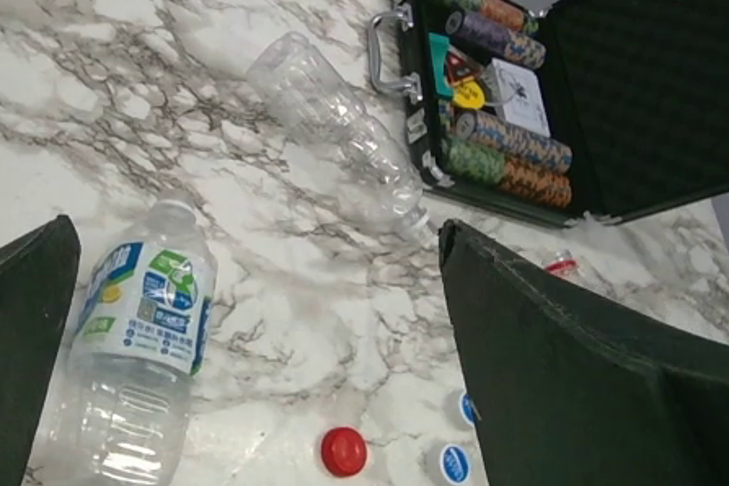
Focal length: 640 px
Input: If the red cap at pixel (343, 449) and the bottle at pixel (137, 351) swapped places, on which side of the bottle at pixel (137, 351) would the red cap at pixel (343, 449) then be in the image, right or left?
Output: left
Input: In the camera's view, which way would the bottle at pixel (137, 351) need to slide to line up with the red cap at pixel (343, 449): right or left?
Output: right
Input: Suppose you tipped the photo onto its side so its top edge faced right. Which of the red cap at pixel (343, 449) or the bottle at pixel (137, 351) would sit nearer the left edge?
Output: the red cap
